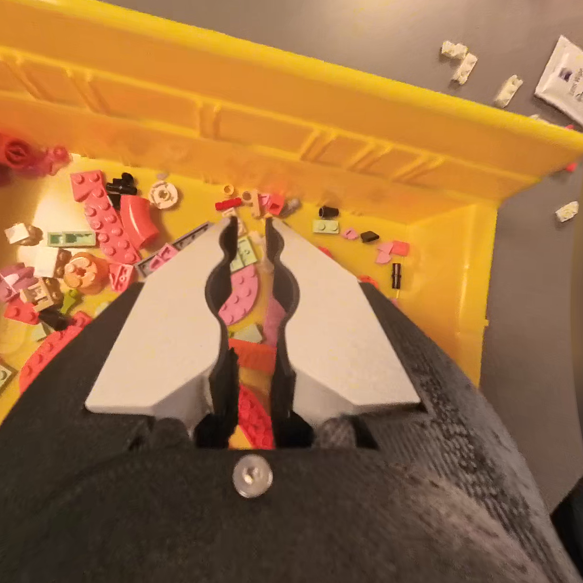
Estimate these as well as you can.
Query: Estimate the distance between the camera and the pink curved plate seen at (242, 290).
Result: 18.7 cm
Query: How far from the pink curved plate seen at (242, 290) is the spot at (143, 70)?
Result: 11.8 cm
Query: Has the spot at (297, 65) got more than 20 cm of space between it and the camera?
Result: no
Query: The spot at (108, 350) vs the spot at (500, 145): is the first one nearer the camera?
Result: yes
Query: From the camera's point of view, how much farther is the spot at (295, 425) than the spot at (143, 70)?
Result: 9.3 cm
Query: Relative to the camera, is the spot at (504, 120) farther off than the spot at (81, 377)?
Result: yes
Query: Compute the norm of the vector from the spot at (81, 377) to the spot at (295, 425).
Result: 14.3 cm
